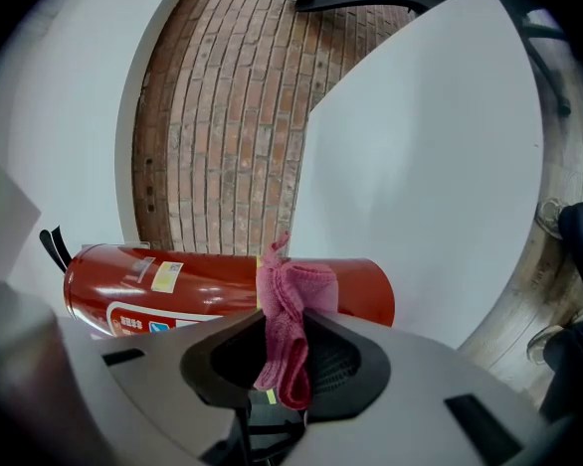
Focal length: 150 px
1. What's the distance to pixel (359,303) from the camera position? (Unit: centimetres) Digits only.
13.5
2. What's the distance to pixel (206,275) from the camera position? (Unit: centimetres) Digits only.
12.1
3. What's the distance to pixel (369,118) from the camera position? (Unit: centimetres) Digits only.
19.6
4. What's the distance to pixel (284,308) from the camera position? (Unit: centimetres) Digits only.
9.9
